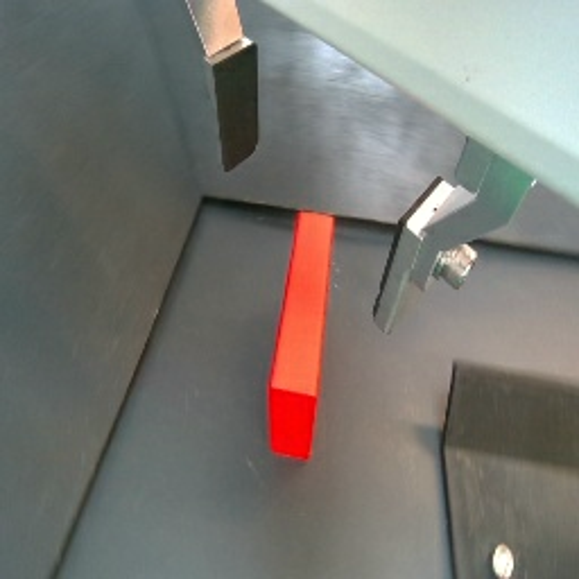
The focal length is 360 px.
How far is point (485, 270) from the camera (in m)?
0.299
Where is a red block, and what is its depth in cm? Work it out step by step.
Pixel: (297, 372)
Edges: (278, 332), (321, 338)
Size in the image = √((321 − 278)² + (338 − 332)²) = 43 px
True size ≈ 2.3 cm
Distance = focal length × true size / size in the image = 360 × 2.3 / 43 = 19.3 cm
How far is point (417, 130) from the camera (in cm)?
30.4
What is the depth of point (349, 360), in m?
0.254
